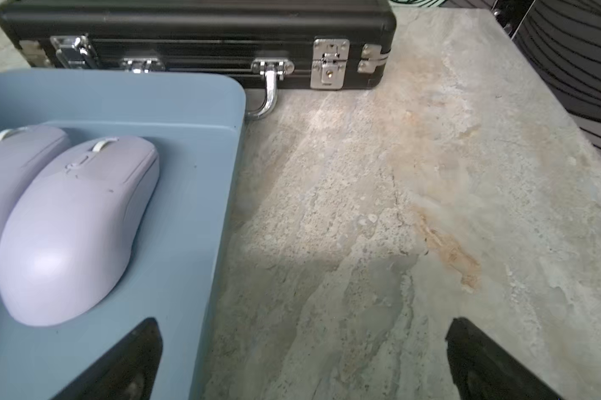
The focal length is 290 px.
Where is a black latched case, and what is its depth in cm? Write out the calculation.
Pixel: (236, 3)
Edge pixels: (5, 1), (392, 12)
Apparent size = sqrt((392 - 5)**2 + (12 - 1)**2) = 387 px
Physical size ~ 29.4 cm
Depth = focal length * physical size / apparent size = 290 * 29.4 / 387 = 22.0 cm
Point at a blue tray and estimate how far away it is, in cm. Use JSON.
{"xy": [183, 110], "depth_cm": 22.1}
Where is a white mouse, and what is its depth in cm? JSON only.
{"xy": [64, 249], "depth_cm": 14.5}
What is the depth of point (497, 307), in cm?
16.7
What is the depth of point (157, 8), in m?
0.22
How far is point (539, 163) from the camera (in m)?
0.23
